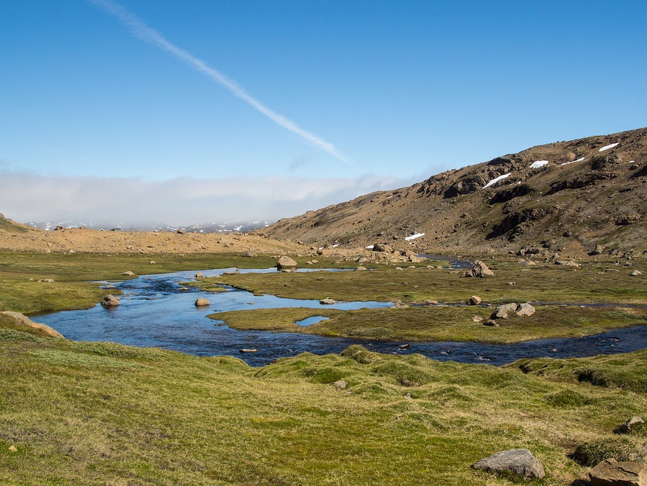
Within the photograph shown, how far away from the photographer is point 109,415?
759 inches

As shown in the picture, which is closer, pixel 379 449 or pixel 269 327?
pixel 379 449

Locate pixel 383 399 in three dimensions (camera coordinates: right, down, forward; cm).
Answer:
(358, 924, 2778)

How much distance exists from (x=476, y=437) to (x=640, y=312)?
51.9 meters

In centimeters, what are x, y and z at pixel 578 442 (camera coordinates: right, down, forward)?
(1124, 879, 2047)

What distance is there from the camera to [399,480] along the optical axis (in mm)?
16378

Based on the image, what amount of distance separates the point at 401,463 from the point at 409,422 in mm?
5142

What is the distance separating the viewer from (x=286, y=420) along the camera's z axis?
22.7m

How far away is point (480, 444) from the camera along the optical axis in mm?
20434

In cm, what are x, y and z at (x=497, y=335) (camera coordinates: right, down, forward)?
(1912, 1013, 5120)

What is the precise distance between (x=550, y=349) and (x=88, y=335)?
162 feet

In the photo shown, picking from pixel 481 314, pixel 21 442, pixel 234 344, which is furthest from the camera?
pixel 481 314

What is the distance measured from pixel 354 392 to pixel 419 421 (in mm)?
6860

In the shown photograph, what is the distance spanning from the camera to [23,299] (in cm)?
6858

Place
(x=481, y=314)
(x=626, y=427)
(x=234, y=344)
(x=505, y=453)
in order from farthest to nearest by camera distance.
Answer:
(x=481, y=314) → (x=234, y=344) → (x=626, y=427) → (x=505, y=453)

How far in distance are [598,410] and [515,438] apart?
724 centimetres

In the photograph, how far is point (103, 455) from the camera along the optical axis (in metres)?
15.6

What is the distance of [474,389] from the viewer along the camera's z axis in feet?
98.7

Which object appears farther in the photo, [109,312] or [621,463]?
[109,312]

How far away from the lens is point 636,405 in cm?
2523

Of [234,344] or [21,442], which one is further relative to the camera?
[234,344]

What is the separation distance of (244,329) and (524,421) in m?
39.8

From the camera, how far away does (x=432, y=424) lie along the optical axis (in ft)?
75.0
